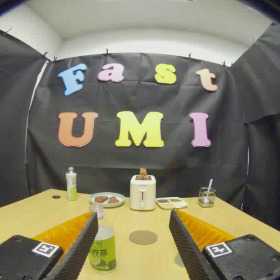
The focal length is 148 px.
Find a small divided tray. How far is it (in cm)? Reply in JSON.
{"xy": [172, 202], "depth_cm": 70.4}
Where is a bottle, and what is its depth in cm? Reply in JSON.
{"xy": [102, 243], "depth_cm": 20.1}
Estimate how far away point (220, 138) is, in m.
0.96
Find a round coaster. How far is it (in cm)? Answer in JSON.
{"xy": [142, 237], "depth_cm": 39.8}
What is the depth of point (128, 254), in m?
0.31
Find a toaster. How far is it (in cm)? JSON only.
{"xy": [142, 193], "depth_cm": 64.6}
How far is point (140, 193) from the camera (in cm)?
64.6
